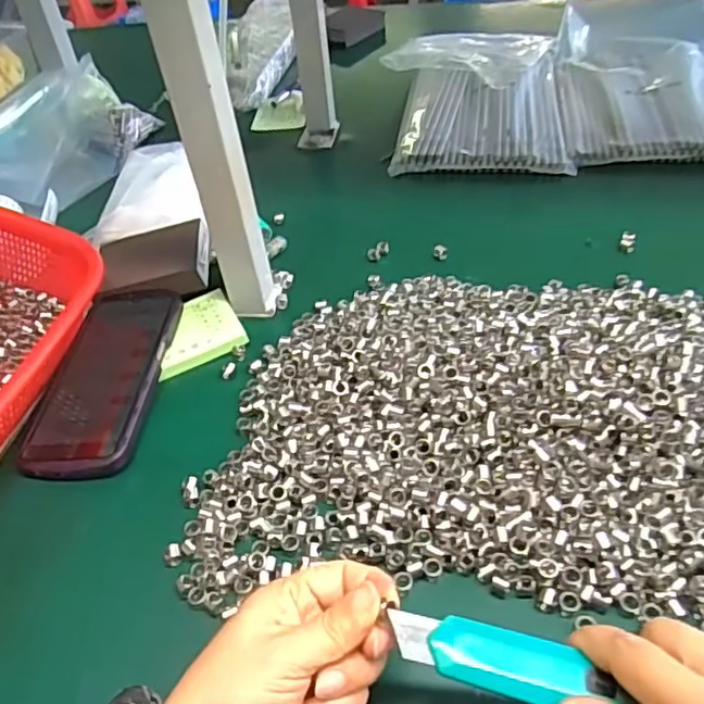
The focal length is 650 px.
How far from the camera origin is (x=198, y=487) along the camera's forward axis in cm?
41.0

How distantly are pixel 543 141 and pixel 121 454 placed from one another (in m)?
0.525

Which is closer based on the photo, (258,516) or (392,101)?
(258,516)

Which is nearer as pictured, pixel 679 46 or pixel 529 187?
pixel 529 187

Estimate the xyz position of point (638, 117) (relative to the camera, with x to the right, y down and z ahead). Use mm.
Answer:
(304, -249, 694)

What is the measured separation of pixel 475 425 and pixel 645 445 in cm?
9.9

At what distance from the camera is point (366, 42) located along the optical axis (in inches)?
40.32

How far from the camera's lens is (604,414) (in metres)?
0.390

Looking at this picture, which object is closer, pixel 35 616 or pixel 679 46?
pixel 35 616

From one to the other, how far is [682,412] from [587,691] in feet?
0.640

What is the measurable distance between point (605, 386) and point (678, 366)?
50 millimetres

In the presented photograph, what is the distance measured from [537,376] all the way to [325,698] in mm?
233

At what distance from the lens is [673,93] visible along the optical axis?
0.718 m

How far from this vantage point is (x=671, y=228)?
58.2 cm

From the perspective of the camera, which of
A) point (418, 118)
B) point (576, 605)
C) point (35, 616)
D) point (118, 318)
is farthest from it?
point (418, 118)

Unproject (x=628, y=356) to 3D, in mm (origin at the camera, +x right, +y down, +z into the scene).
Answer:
(176, 3, 416)

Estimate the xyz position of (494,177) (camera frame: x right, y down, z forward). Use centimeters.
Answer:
(14.9, -18.2, 68.0)

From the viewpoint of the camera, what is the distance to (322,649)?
0.268 m

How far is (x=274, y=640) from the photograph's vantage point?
0.267 meters

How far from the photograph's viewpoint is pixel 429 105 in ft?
2.572

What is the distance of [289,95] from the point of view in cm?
86.5

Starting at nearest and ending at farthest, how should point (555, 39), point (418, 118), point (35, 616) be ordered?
point (35, 616), point (418, 118), point (555, 39)

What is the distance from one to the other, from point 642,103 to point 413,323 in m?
0.438
